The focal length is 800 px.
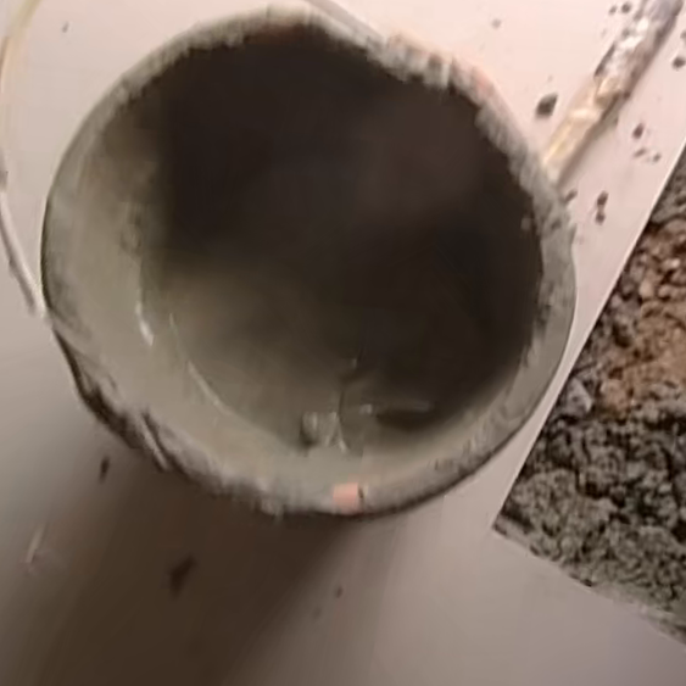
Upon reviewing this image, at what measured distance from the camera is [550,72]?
626mm

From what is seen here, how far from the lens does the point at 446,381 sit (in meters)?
0.51

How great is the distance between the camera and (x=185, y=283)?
53.8cm

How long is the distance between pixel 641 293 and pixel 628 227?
5.4 cm

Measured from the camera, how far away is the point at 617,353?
60.8cm

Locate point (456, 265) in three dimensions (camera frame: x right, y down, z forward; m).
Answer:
(0.077, -0.053, 0.528)

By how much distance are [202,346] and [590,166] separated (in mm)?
323

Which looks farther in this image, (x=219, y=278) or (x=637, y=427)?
(x=637, y=427)

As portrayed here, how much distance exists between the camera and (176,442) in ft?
1.37

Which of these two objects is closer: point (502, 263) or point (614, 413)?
point (502, 263)

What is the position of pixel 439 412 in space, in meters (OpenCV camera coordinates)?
(0.062, 0.039, 0.503)

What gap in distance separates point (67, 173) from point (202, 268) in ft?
0.37

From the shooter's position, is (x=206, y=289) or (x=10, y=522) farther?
(x=10, y=522)

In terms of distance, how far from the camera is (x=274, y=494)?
408 millimetres

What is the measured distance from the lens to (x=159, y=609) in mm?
585

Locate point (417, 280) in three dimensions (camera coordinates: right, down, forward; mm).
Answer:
(51, -43, 533)

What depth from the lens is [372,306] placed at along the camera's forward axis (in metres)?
0.53

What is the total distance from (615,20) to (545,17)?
0.06m

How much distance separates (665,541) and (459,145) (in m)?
0.32

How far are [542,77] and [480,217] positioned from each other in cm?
18.6

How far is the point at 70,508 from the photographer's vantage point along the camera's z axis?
2.007ft
